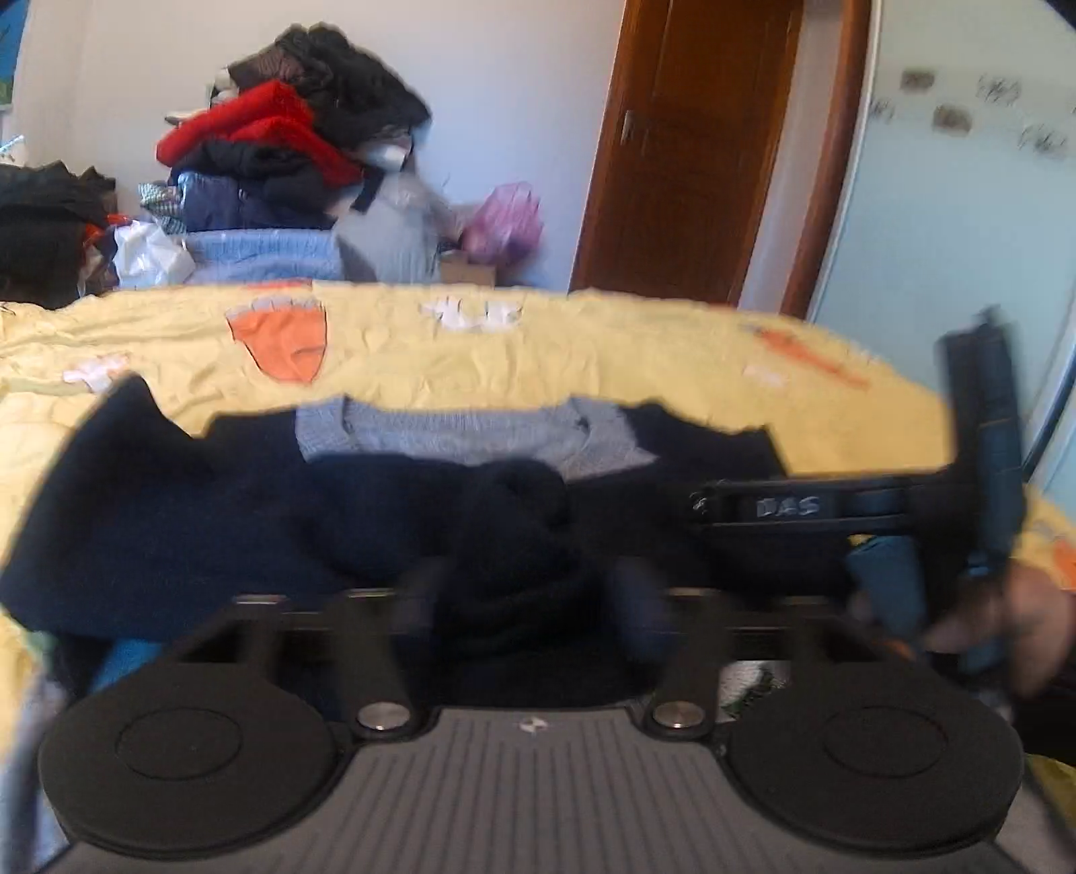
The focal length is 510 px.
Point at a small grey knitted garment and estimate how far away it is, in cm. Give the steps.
Location: (584, 438)
Edge pixels: (296, 436), (635, 439)
Apparent size = √((635 - 296)² + (439 - 436)²) = 339 px
True size ≈ 19.8 cm
Depth = focal length × true size / apparent size = 510 × 19.8 / 339 = 29.8 cm
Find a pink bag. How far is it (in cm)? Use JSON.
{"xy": [502, 232], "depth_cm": 176.1}
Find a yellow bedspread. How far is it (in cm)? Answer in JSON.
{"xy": [700, 359], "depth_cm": 46.0}
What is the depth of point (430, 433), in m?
0.279
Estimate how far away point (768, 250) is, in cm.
216.4
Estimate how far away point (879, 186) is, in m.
0.909
